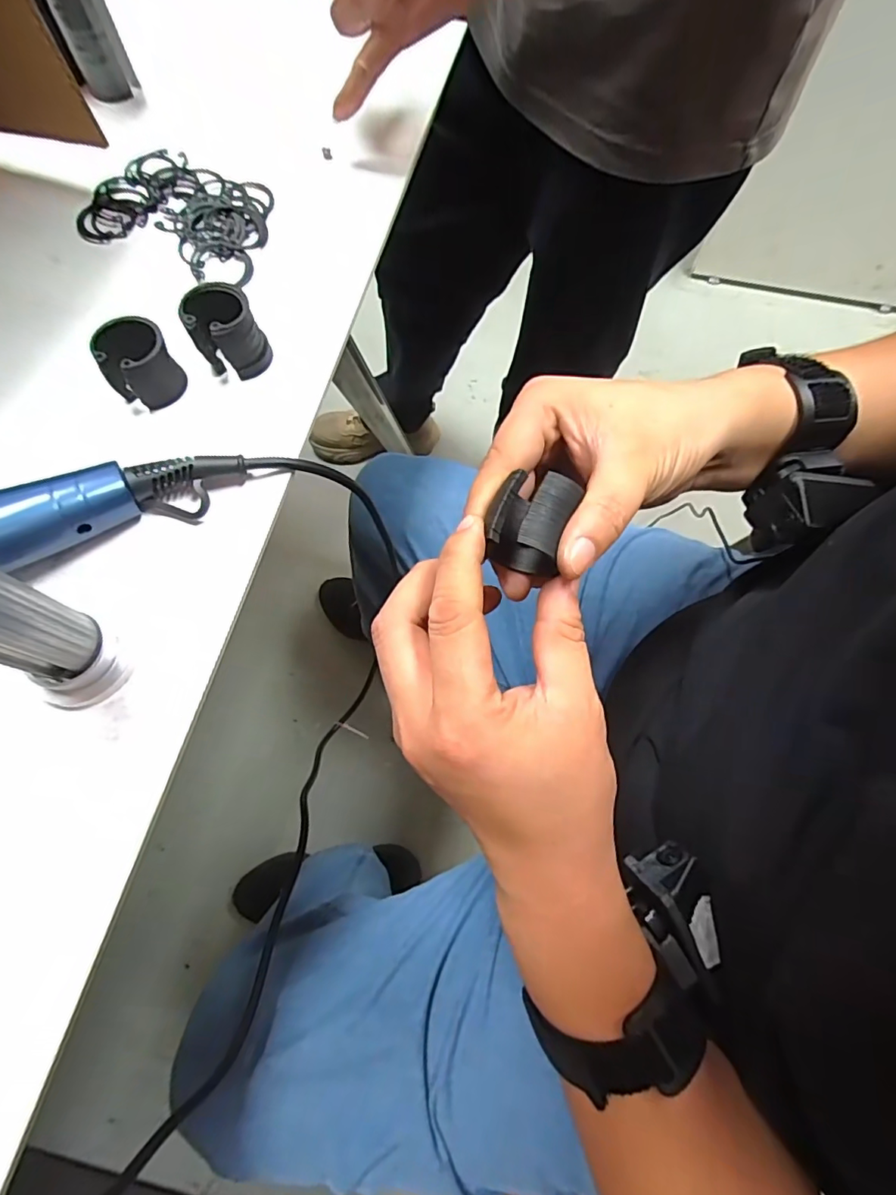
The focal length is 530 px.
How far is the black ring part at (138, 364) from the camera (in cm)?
28.8
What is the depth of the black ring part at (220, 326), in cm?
29.6
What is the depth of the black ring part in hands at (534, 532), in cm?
22.1
